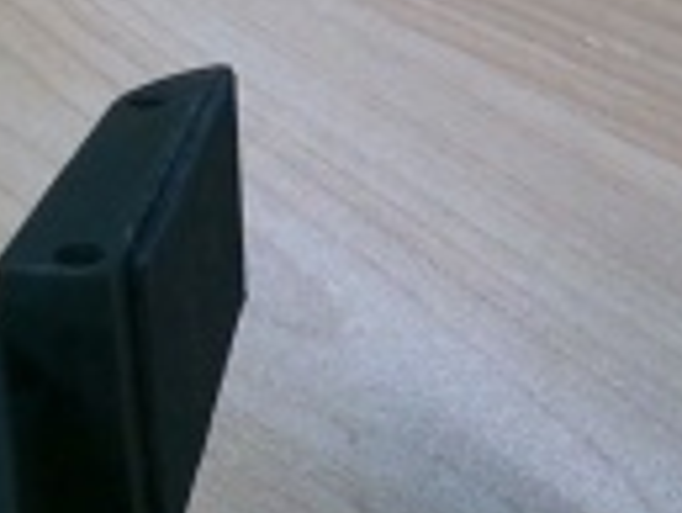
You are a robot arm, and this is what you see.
**Okay, the point at (621, 462) versus the point at (66, 29): which one's closer to the camera?**
the point at (621, 462)

**Distance of the point at (446, 399) from the lens?**
13.8 cm

**The point at (457, 145) and the point at (187, 245): which one is nearer to the camera?**
the point at (187, 245)

**Please estimate how far the point at (457, 145) lies from the point at (478, 203).**
1.0 cm

**What is the distance between the camera and the point at (478, 203)?**
15.3 cm

**Give me the depth of the point at (594, 431).**
13.6 cm

**I'd like to know the distance between the point at (446, 399) and the point at (621, 462).**
2.1 cm

